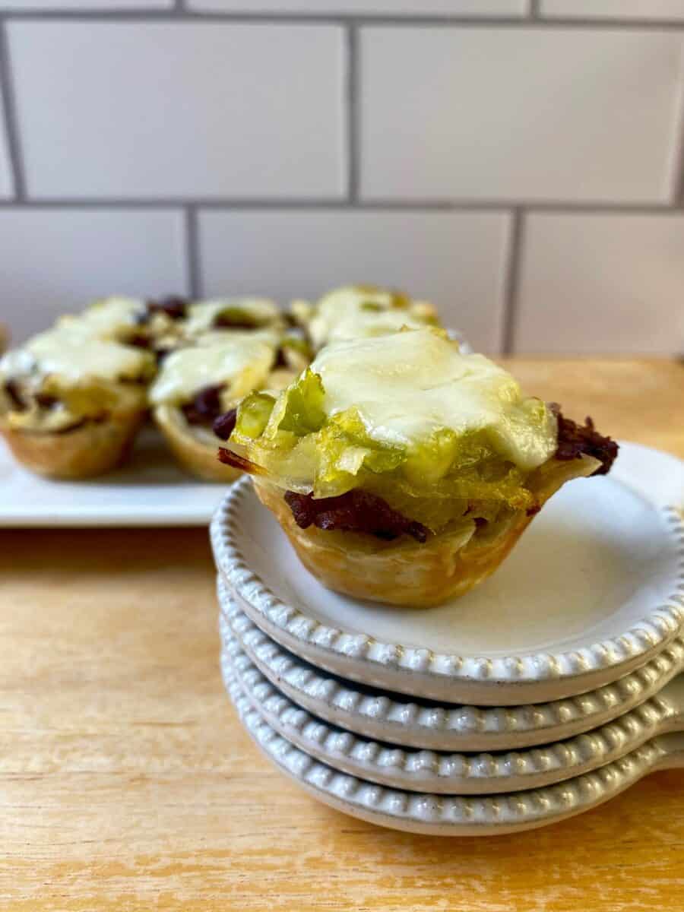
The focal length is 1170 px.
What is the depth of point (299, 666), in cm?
20.5
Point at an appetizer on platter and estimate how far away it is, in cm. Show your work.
Pixel: (405, 464)
Edges: (222, 459), (607, 470)
Span in pixels = √((607 − 222)² + (470 − 459)²) = 385 px
True span ≈ 6.9 cm
Distance = focal length × true span ÷ span in pixels = 1170 × 6.9 ÷ 385 = 21.0 cm
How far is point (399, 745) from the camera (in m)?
0.200
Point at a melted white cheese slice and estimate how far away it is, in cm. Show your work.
Pixel: (433, 395)
Edges: (315, 360), (555, 432)
Span in pixels = √((555 − 315)² + (432 − 360)²) = 251 px
True span ≈ 4.6 cm
Distance = focal length × true span ÷ span in pixels = 1170 × 4.6 ÷ 251 = 21.4 cm
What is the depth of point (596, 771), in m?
0.203
